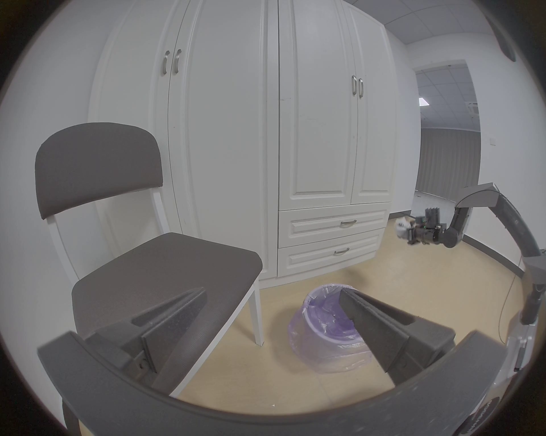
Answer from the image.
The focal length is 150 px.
Q1. Which is the far one, point x=283, y=234 or point x=177, y=269? Use a full sentence.
A1. Of point x=283, y=234 and point x=177, y=269, the camera is farther from point x=283, y=234.

Q2. Which is the far one, point x=204, y=251 or point x=257, y=219? Use a full sentence.
A2. Of point x=204, y=251 and point x=257, y=219, the camera is farther from point x=257, y=219.

Q3. Which is the far one, point x=332, y=346 or point x=302, y=164? Use a full sentence.
A3. Of point x=332, y=346 and point x=302, y=164, the camera is farther from point x=302, y=164.

